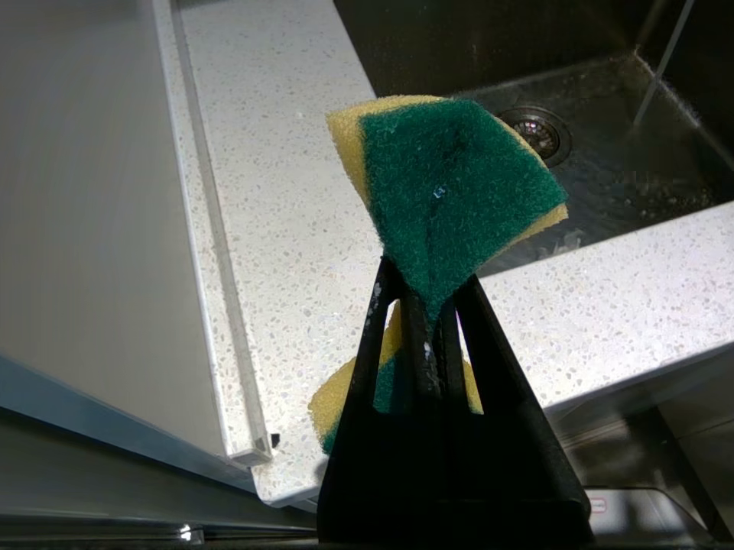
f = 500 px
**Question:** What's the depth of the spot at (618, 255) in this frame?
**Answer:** 351 millimetres

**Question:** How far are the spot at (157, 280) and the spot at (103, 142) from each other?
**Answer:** 87 millimetres

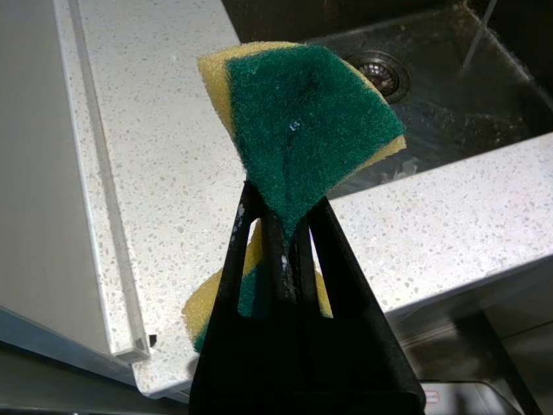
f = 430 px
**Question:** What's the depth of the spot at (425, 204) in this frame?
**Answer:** 357 millimetres

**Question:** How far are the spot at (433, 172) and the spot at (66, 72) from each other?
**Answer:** 354 millimetres

